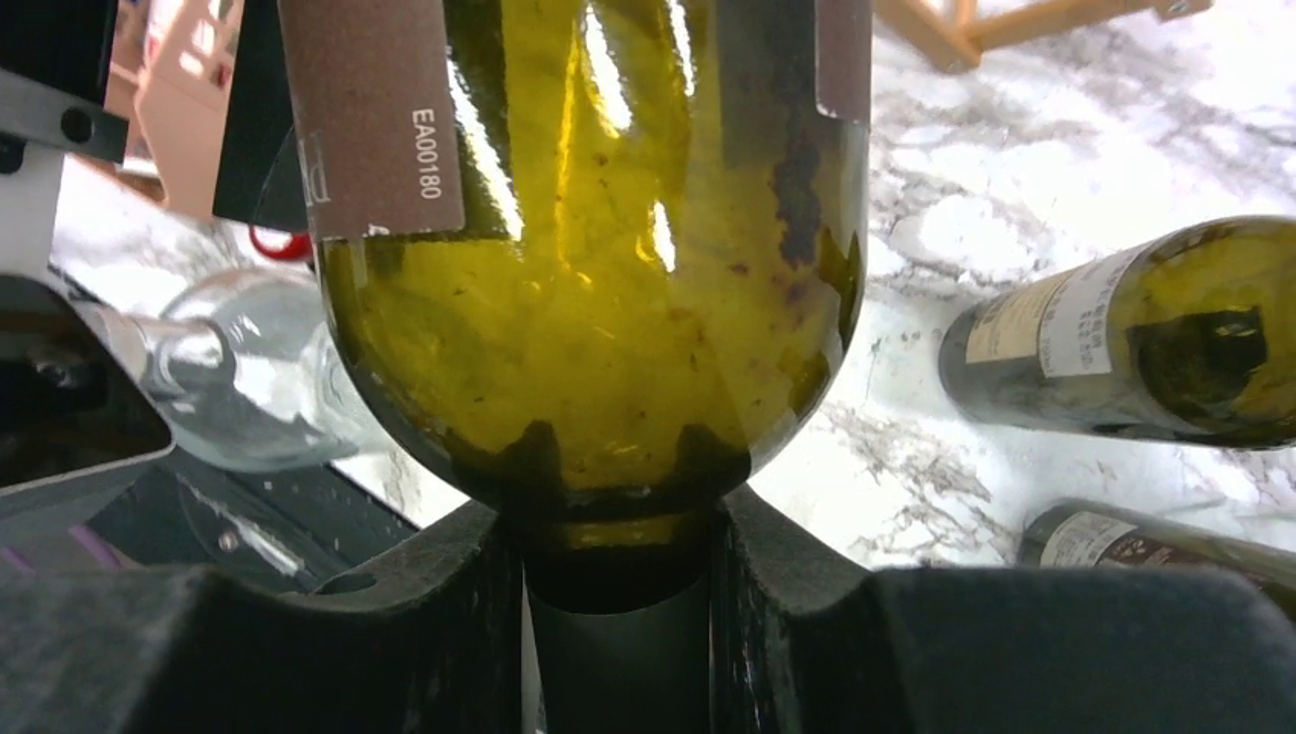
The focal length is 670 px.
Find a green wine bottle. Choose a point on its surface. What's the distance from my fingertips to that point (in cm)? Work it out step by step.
Where the fingertips would meet: at (628, 456), depth ~ 14.9 cm
Green wine bottle: at (587, 199), depth ~ 7.4 cm
Forward = object depth - fingertip depth = 7.4 - 14.9 = -7.5 cm
Right of the fingertips ~ -0.2 cm
Down from the fingertips ~ -3.8 cm
Distance = sqrt(forward**2 + right**2 + down**2) = sqrt((-7.5)**2 + (-0.2)**2 + (-3.8)**2) = 8.4 cm
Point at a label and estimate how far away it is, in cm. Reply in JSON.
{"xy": [366, 49], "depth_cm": 7.4}
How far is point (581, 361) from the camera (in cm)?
7.8
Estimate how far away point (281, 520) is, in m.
0.43
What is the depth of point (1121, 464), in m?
0.38
